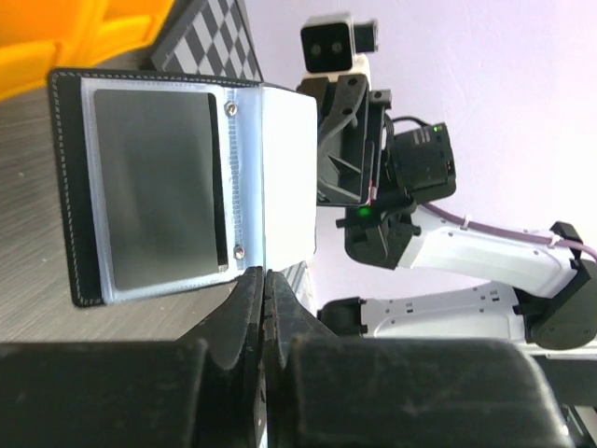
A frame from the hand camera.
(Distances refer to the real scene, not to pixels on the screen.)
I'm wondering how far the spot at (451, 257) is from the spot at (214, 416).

437 mm

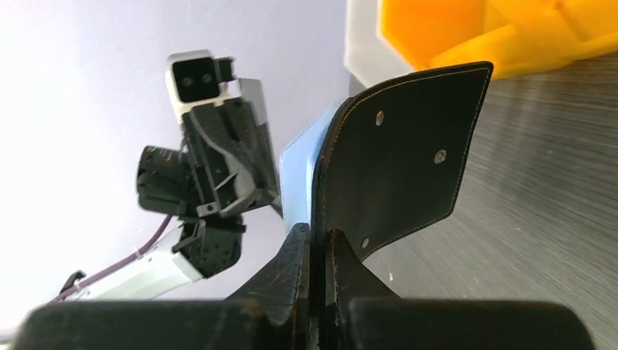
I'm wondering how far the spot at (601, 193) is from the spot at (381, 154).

114 mm

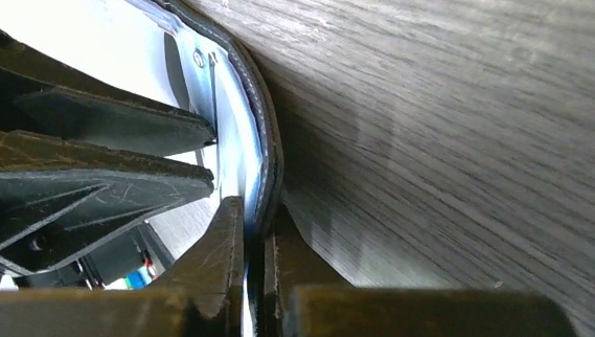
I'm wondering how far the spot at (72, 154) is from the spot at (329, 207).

86 mm

